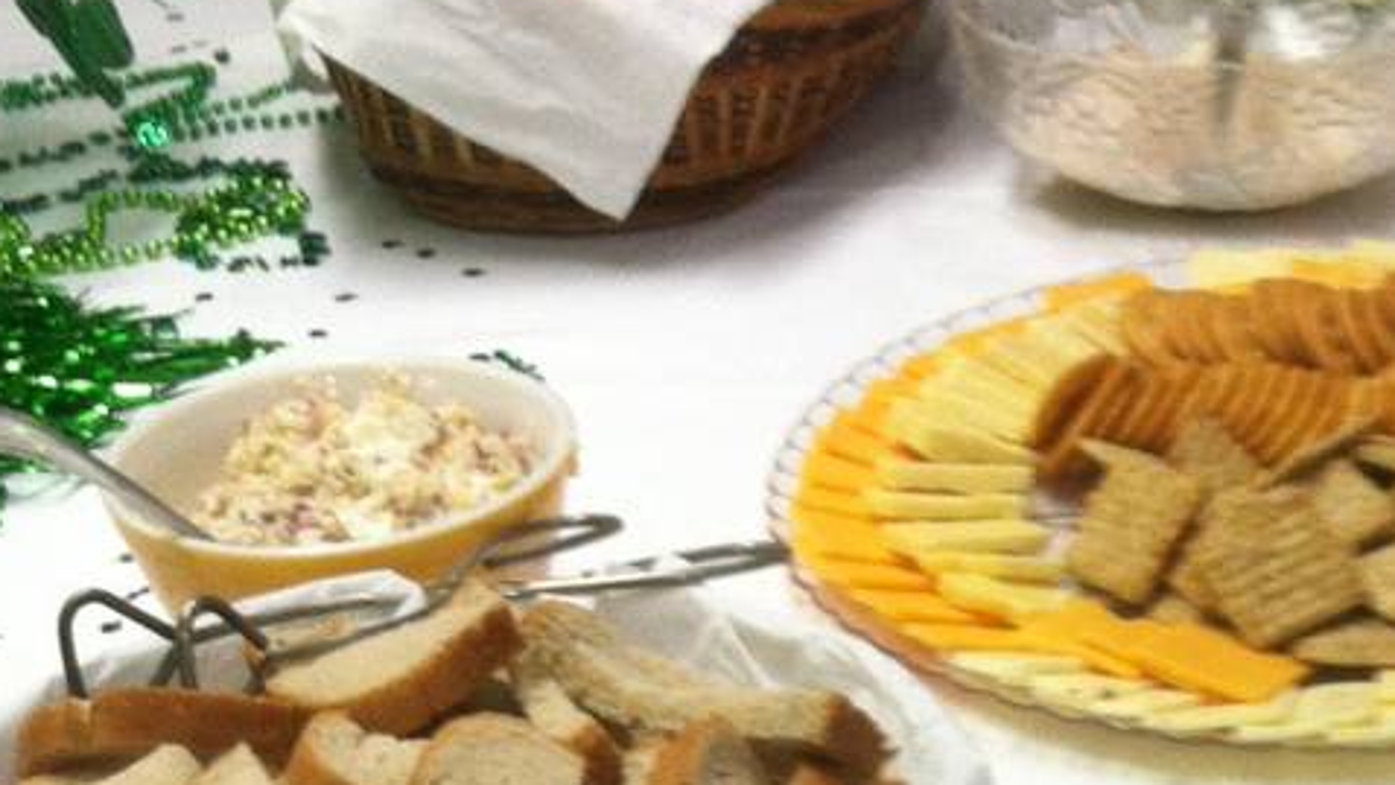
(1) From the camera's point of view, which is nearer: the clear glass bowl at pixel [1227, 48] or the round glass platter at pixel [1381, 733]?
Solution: the round glass platter
